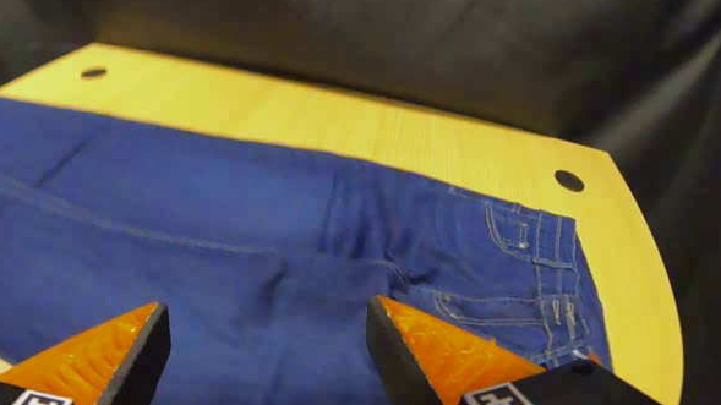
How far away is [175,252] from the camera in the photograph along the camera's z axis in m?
0.307

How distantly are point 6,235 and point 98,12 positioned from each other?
1.623 feet

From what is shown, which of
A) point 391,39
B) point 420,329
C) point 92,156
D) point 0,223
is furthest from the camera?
point 391,39

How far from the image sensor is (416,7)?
47.7cm

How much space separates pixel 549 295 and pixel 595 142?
40.0 centimetres

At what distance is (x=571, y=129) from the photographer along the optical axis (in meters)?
0.590

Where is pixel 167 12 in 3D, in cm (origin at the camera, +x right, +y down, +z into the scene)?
(-29.8, -33.9, 49.5)

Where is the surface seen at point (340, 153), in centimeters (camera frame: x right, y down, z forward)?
(-2.3, -6.7, 47.0)

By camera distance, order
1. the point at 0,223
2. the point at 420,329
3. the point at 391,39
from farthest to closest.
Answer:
the point at 391,39, the point at 0,223, the point at 420,329

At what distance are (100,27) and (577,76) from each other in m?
0.818

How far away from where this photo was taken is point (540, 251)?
15.54 inches

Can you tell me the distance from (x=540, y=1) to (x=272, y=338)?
563 mm

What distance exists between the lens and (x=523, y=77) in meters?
0.538

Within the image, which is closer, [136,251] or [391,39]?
[136,251]

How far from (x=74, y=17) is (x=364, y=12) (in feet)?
1.744

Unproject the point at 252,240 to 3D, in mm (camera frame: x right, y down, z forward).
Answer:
(-94, 40, 337)

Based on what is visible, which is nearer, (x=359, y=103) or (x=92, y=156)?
(x=92, y=156)

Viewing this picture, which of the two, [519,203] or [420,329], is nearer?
[420,329]

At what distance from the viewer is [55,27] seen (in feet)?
1.645

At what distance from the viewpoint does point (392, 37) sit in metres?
0.512

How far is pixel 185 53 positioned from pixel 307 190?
383 mm

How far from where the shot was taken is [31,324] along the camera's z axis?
0.693 feet

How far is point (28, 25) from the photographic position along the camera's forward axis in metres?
0.491
